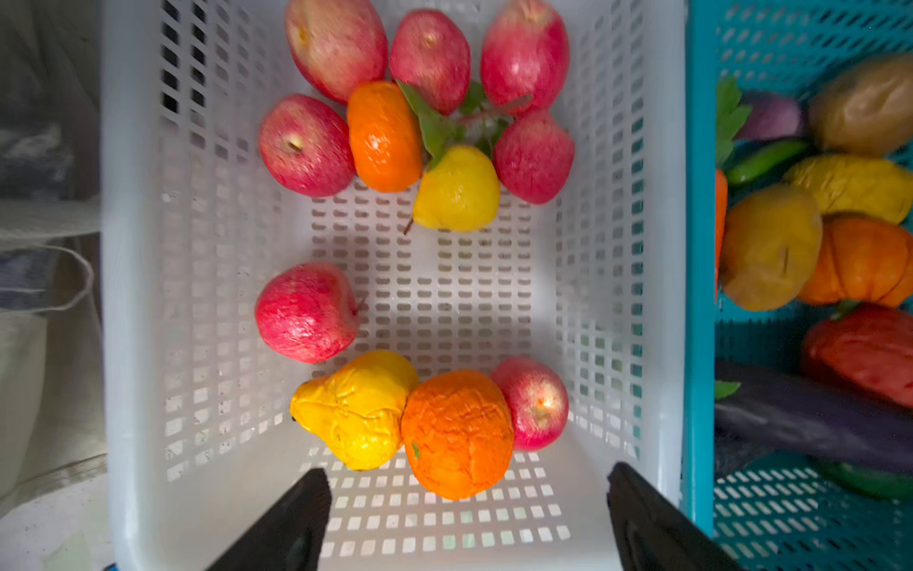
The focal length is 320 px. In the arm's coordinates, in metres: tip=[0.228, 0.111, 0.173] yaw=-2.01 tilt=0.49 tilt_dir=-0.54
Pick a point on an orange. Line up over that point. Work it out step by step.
Orange: pixel (456, 436)
Where the gripper would land: (452, 403)
Offset right in the picture ~ 0.002 m
Offset up in the picture ~ -0.013 m
Picture right, in the arm's axes = (cos(yaw), sin(yaw)) = (cos(-2.01), sin(-2.01)) = (-0.425, -0.905)
Picture up, in the arm's axes = (-sin(yaw), cos(yaw)) = (0.905, -0.425)
Move = offset right * picture right + offset up * picture up = 0.002 * (-0.425, -0.905) + (-0.013) * (0.905, -0.425) = (-0.013, 0.004) m
Target = tip + move = (0.228, 0.111) + (-0.013, 0.004) = (0.215, 0.115) m
Distance to move = sqrt((-0.013)**2 + 0.004**2) = 0.014 m
Lined up to begin with (within 0.02 m)? 0.014 < 0.02, so yes
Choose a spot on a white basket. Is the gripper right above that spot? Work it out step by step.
White basket: pixel (139, 297)
Where the gripper would land: (452, 403)
Offset right in the picture ~ -0.139 m
Offset up in the picture ~ 0.054 m
Picture right, in the arm's axes = (cos(yaw), sin(yaw)) = (cos(-2.01), sin(-2.01)) = (-0.425, -0.905)
Picture up, in the arm's axes = (-sin(yaw), cos(yaw)) = (0.905, -0.425)
Move = offset right * picture right + offset up * picture up = -0.139 * (-0.425, -0.905) + 0.054 * (0.905, -0.425) = (0.108, 0.103) m
Target = tip + move = (0.228, 0.111) + (0.108, 0.103) = (0.336, 0.214) m
Distance to move = sqrt(0.108**2 + 0.103**2) = 0.149 m
Lined up (within 0.02 m)? 0.149 >= 0.02, so no
